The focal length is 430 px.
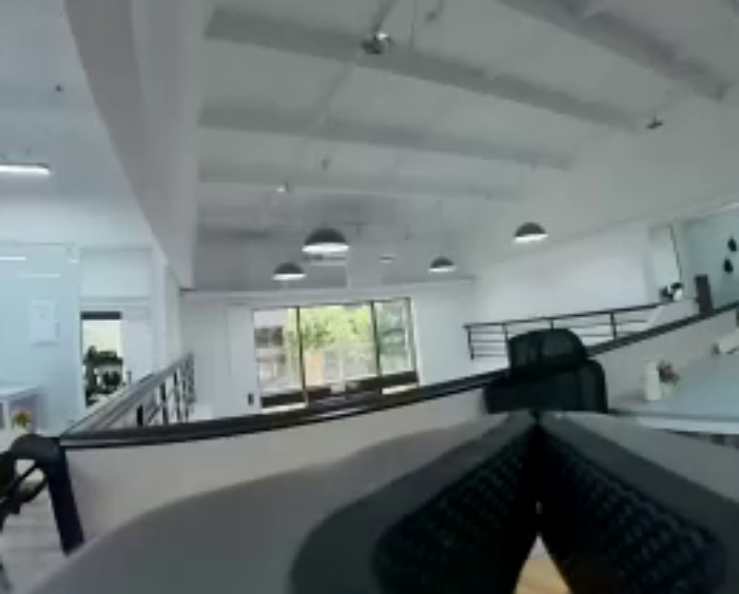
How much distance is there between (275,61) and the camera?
4.021 m

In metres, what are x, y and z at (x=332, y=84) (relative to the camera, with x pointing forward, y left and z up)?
(4.442, 0.507, 2.227)

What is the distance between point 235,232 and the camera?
26.280 feet

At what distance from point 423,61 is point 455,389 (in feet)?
11.971

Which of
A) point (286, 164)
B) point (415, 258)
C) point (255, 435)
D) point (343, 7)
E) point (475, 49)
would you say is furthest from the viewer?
point (415, 258)

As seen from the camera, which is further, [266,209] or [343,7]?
[266,209]

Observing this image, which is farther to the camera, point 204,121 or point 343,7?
point 204,121

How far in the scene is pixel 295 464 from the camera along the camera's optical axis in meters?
1.370

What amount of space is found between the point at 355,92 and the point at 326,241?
170.9 cm

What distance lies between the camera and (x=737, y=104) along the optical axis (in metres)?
3.784

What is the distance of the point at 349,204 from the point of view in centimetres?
747.8

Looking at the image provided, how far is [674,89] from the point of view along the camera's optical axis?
419.6 centimetres

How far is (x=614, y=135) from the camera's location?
216.74 inches

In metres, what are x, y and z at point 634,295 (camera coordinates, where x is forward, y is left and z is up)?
(5.174, -3.565, -0.097)

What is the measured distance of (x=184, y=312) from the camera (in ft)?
25.056

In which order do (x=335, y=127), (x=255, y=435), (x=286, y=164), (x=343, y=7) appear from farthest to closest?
1. (x=286, y=164)
2. (x=335, y=127)
3. (x=343, y=7)
4. (x=255, y=435)

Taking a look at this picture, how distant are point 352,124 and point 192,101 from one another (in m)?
1.940

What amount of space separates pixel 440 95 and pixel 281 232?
4.280 metres

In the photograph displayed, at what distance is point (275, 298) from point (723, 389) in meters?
7.069

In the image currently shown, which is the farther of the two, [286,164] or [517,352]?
[286,164]

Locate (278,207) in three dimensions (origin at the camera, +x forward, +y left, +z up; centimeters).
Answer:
(746.8, 155.7, 145.3)

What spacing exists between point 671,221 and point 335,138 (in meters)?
4.743

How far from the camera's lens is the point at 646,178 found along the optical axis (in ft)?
16.893
